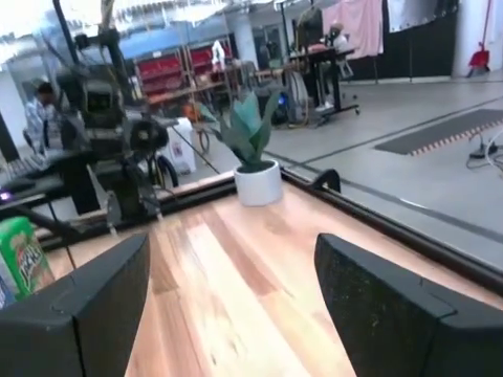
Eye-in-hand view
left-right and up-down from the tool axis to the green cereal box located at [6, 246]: Left by 24.9 cm; down by 15.0 cm.
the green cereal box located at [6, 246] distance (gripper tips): 39.1 cm.
